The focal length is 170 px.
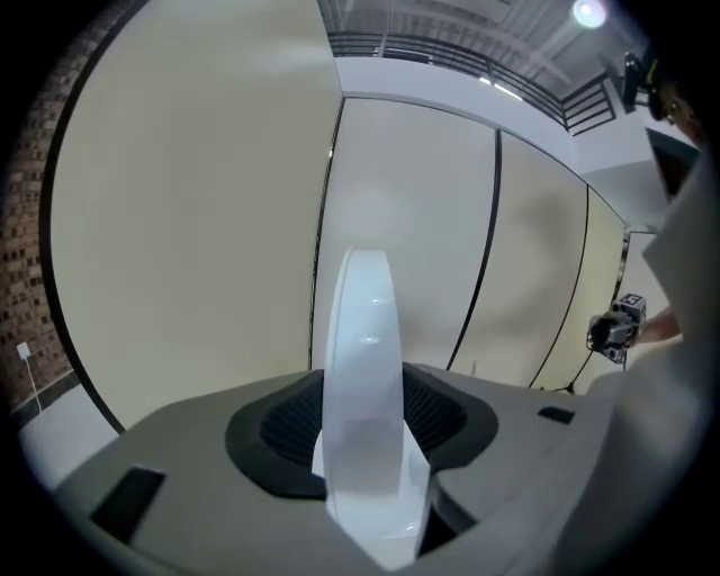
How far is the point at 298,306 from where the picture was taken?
0.727m

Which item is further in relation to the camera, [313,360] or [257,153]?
[313,360]

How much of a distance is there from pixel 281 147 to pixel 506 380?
1.816 meters

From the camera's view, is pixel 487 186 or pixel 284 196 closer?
pixel 284 196

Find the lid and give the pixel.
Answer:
(362, 359)

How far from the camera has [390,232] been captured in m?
0.809

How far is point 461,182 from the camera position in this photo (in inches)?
28.24

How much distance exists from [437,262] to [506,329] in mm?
661

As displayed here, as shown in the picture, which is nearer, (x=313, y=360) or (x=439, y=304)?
(x=439, y=304)

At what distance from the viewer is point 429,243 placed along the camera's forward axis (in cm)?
80.5

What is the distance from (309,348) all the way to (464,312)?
0.929 m

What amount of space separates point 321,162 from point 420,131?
538mm

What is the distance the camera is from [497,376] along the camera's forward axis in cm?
95.3

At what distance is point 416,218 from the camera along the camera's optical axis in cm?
78.4

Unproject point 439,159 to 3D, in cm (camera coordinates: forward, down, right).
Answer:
(70.2, -62.2, 38.2)

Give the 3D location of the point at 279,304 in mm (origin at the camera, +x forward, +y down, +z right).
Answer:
(552, 74, -288)

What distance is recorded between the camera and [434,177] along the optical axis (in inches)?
28.62

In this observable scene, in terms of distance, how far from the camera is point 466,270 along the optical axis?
81.7 cm
